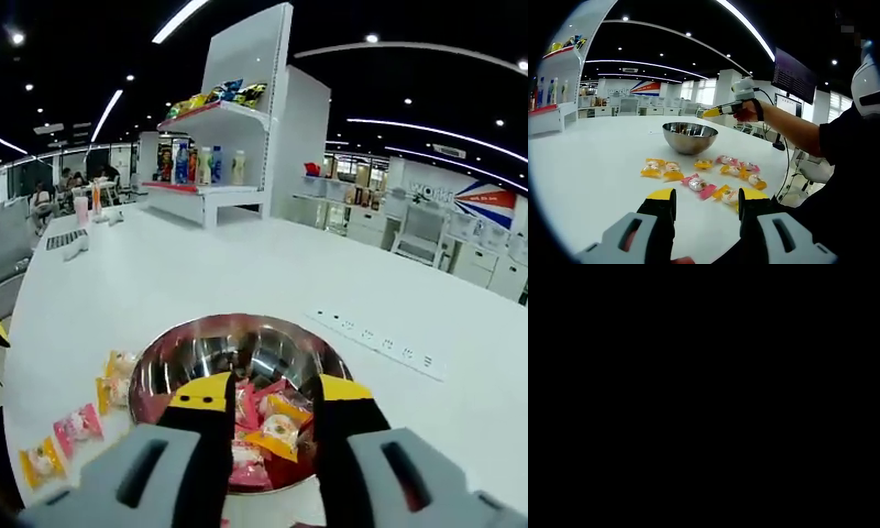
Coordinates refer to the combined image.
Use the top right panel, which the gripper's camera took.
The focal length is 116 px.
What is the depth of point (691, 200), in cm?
20.2
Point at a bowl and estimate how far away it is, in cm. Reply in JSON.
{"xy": [690, 137], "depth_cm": 32.1}
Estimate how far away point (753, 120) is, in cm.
38.6
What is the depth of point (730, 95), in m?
4.266
